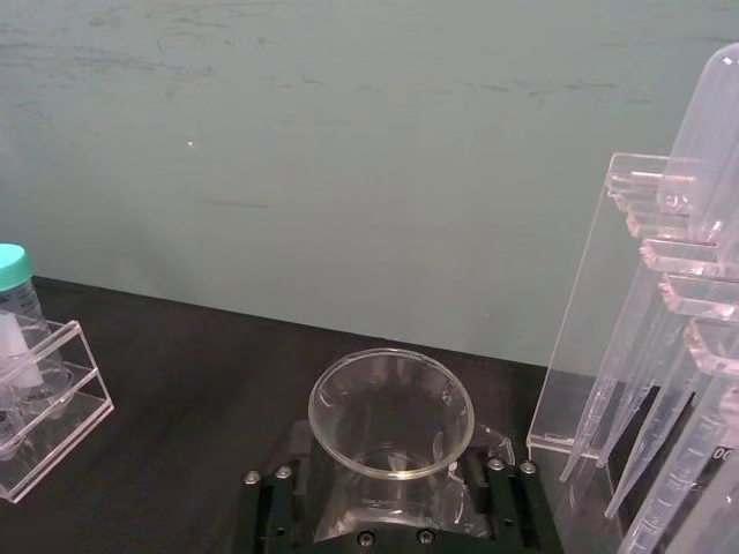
> Less than 370 millimetres between the lens and the spot at column 419, row 241?
[a] No
[b] Yes
a
> Please compare the spot at column 505, row 274 and the spot at column 495, row 429 and say which is nearer to the camera.
[a] the spot at column 495, row 429
[b] the spot at column 505, row 274
a
> Quick sanity check: the spot at column 127, row 336 more than 240 millimetres out from the camera?
[a] No
[b] Yes
b
> Taking 2000 millimetres as the threshold, is the spot at column 116, row 130 beyond it from the camera?
[a] No
[b] Yes
a
